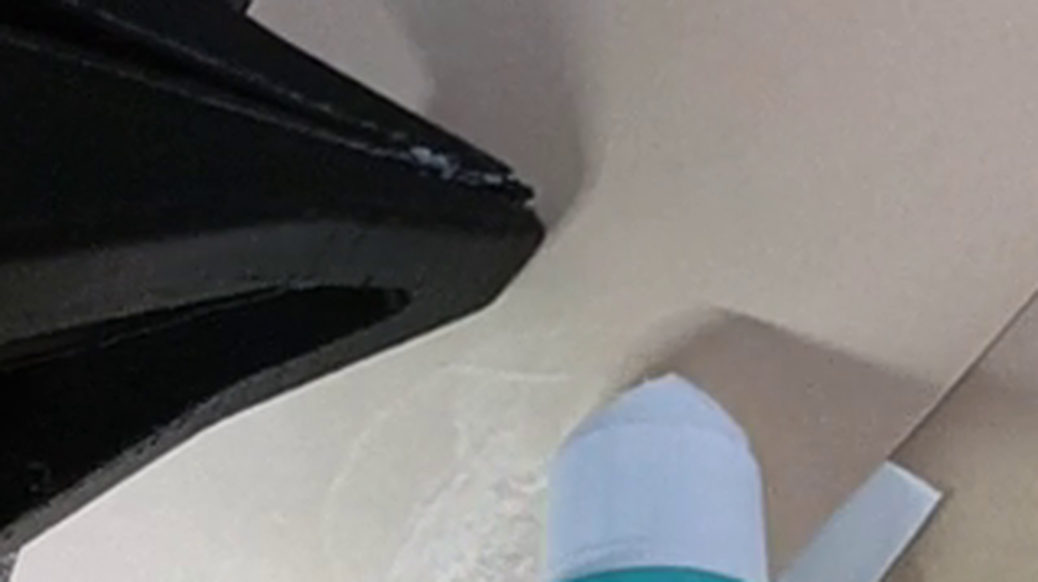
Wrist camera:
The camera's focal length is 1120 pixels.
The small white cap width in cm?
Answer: 1.9 cm
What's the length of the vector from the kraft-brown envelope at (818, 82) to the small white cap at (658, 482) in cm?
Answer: 4.3 cm
